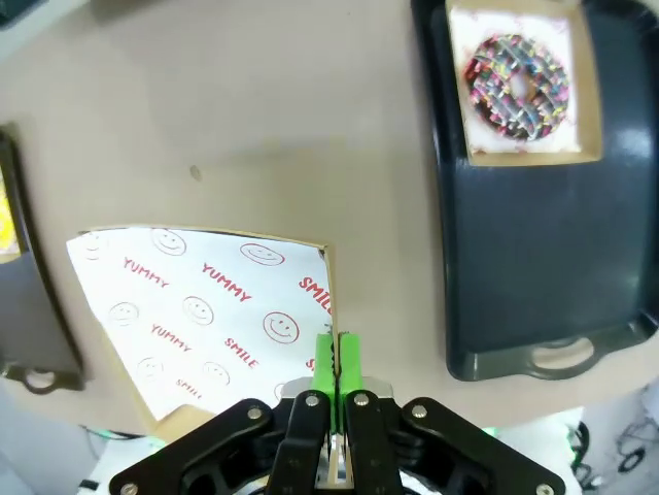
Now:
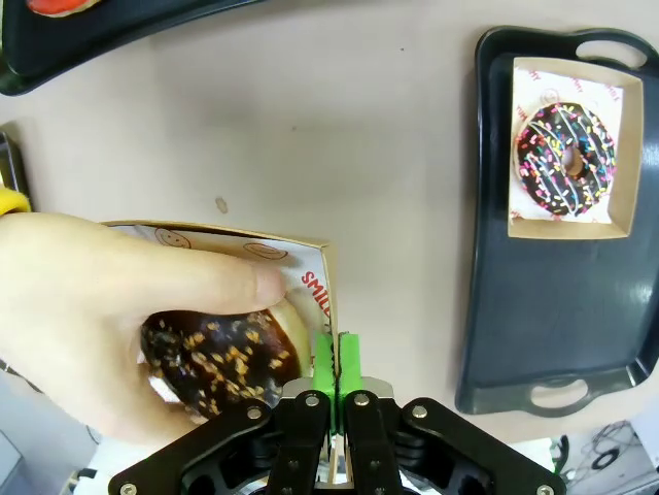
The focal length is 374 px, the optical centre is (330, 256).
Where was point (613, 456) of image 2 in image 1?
[639, 457]
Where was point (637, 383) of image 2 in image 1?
[647, 337]
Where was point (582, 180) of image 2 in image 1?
[535, 102]
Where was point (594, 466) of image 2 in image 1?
[621, 469]
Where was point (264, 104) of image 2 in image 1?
[228, 75]
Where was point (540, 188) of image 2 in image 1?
[492, 112]
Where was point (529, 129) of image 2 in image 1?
[473, 60]
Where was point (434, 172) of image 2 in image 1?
[390, 120]
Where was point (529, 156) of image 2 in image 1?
[476, 83]
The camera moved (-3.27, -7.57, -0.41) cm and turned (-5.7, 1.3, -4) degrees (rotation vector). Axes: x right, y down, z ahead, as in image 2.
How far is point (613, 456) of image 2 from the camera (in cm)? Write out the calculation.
In image 1: (639, 457)
Lens distortion: too large to triangulate
Depth by eye ≈ 173.1 cm
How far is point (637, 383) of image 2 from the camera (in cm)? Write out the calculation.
In image 1: (647, 337)
Lens distortion: too large to triangulate
Depth by eye ≈ 35.1 cm
